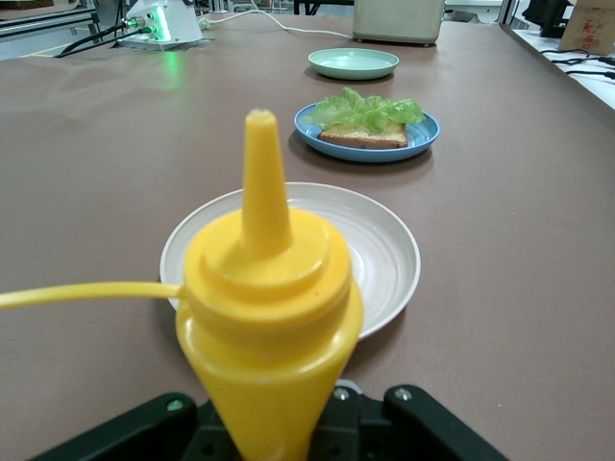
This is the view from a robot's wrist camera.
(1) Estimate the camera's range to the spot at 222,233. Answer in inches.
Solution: 2.9 in
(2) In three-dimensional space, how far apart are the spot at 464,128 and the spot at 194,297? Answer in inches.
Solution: 23.0 in
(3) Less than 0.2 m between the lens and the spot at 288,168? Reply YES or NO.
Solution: NO
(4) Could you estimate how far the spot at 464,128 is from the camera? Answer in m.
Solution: 0.564 m
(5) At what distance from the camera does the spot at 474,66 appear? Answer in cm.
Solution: 88.2 cm
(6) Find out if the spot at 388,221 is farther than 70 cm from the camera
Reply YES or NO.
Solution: NO
